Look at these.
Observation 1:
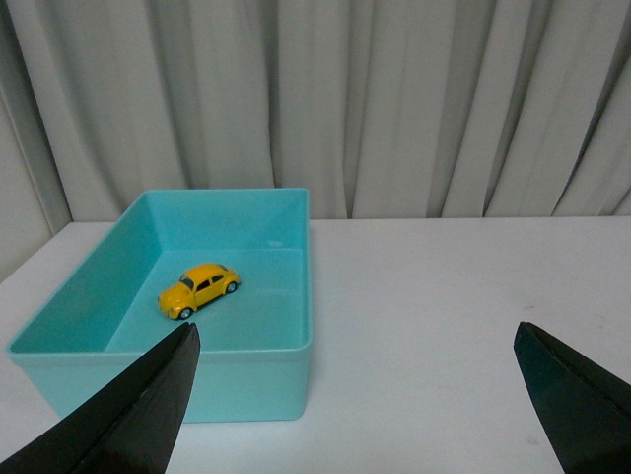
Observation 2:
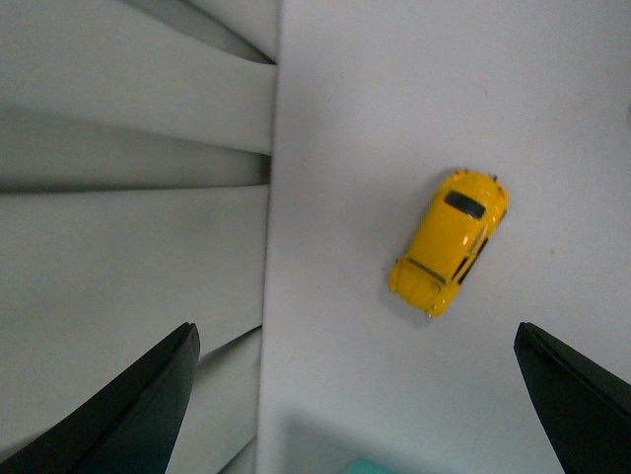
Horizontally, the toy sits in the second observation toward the right.
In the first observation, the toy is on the left.
